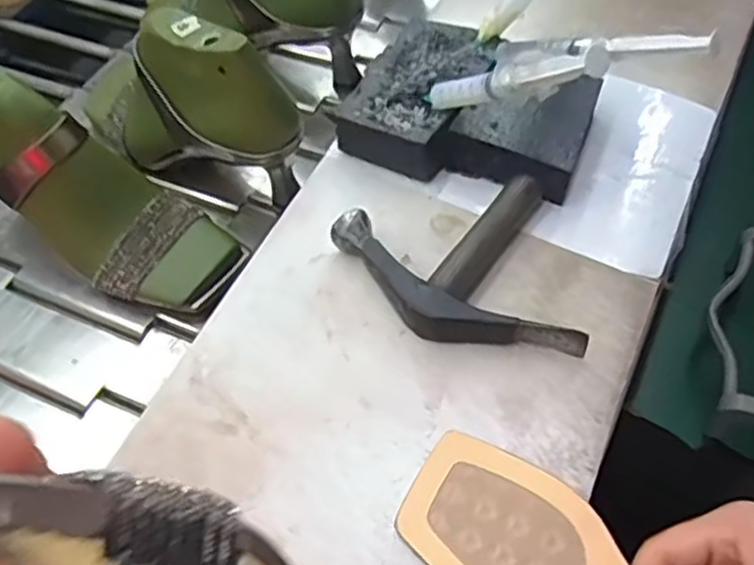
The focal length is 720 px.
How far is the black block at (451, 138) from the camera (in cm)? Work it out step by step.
Endpoints: (364, 76), (581, 155)
Physical size ≈ 16.4 cm
Size in pixels = sqrt((581 - 364)^2 + (155 - 76)^2) = 231 px
Distance from the camera = focal length * physical size / size in pixels = 720 * 16.4 / 231 = 51.1 cm
